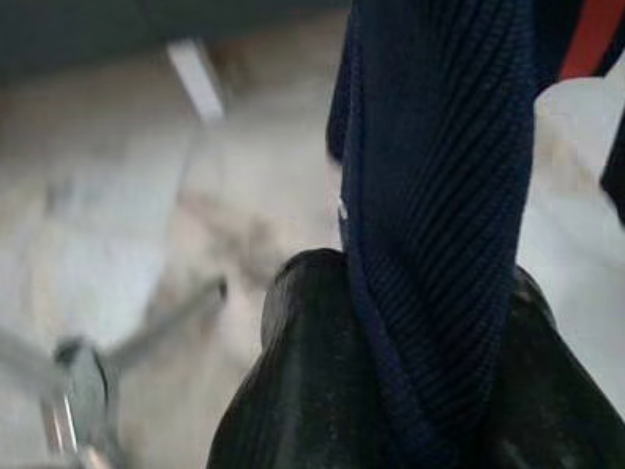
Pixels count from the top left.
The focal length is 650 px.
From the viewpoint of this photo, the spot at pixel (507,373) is 0.06 meters away.
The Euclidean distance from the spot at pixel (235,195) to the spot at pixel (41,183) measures 0.30 meters.
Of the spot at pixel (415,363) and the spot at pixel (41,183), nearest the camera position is the spot at pixel (415,363).
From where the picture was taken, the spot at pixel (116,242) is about 0.88 meters away.
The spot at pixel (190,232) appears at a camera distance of 0.86 meters.
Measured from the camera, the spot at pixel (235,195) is 0.88 meters away.
